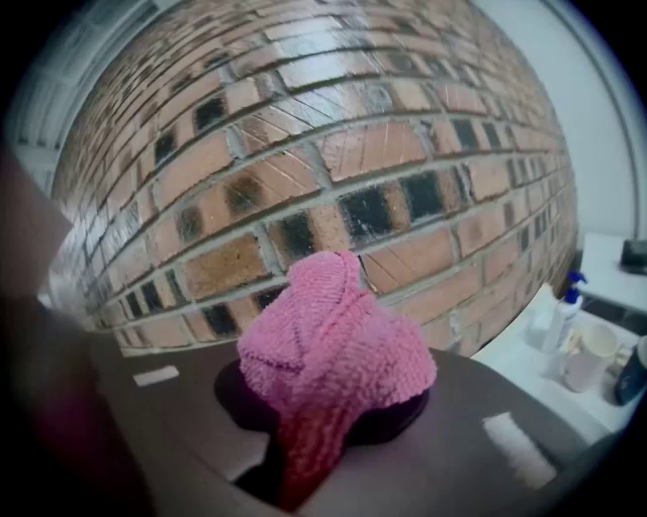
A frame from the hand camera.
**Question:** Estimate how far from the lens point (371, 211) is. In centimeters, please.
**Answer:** approx. 13.6 centimeters

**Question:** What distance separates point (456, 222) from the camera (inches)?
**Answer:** approx. 5.5 inches

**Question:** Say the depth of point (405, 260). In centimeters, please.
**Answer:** approx. 14.5 centimeters

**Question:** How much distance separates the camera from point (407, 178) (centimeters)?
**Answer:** approx. 13.0 centimeters

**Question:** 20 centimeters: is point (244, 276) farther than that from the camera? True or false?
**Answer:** false

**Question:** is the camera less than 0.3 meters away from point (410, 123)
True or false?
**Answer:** true

